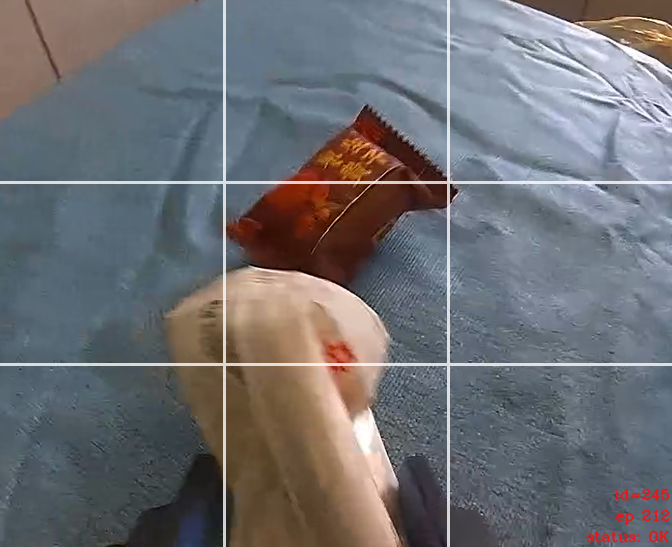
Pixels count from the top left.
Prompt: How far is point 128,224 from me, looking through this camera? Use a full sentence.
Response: The distance from the camera to point 128,224 is 7.4 inches.

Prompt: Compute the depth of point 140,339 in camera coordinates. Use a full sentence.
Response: Point 140,339 sits 6.0 inches from the camera.

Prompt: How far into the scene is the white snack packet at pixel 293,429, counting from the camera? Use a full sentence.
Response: The z-distance from the camera to the white snack packet at pixel 293,429 is 3.8 inches.

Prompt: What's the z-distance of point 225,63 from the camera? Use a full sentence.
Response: The distance between the lens and point 225,63 is 10.9 inches.

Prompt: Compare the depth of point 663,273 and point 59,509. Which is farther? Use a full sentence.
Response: Between point 663,273 and point 59,509, the greater distance from the camera belongs to point 663,273.

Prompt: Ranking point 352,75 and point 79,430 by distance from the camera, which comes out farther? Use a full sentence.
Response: Of point 352,75 and point 79,430, the camera is farther from point 352,75.

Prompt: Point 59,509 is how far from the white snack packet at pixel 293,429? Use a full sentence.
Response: The 3D distance between the white snack packet at pixel 293,429 and point 59,509 comes to 3.4 inches.

